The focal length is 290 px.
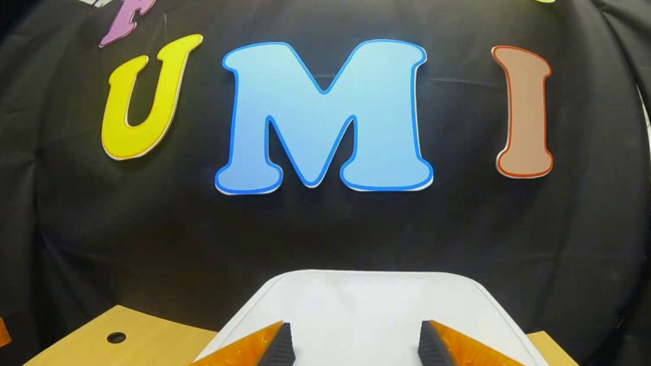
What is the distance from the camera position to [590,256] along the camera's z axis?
0.36 m

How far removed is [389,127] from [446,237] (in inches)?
9.03

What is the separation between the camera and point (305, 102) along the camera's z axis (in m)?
0.42

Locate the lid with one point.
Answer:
(353,323)

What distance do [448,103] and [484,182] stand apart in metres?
0.17

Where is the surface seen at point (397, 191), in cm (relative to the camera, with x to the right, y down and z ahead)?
(11.4, 1.3, 42.8)

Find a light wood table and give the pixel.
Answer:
(84,354)

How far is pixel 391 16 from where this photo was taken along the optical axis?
0.43m

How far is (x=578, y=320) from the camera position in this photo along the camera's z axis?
13.98 inches

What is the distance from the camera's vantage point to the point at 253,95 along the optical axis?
1.432 ft

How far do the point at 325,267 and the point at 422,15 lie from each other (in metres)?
0.57

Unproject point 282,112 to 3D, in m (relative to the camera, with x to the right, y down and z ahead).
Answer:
(-0.070, -0.129, 0.430)

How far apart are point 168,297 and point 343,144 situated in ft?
1.75

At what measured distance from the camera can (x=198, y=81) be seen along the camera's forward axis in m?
0.47

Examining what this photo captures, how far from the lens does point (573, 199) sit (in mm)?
398

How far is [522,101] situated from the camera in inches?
15.80

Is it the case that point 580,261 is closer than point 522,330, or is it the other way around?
point 580,261
